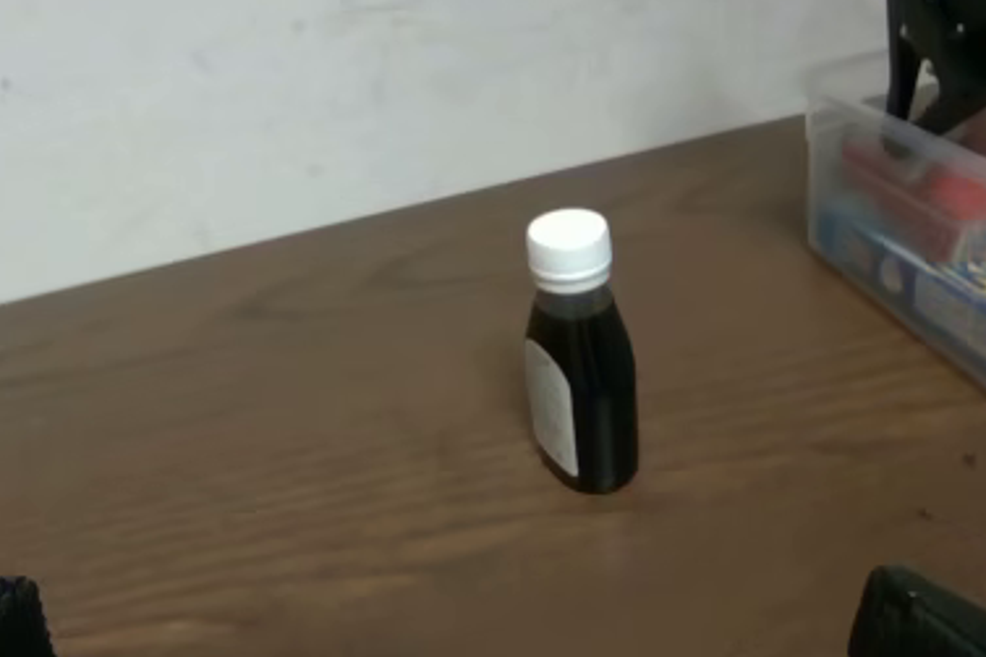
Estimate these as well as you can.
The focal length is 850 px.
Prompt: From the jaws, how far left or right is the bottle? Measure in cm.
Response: 5.4 centimetres right or so.

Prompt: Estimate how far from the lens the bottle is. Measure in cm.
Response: I'd estimate 31.3 centimetres.

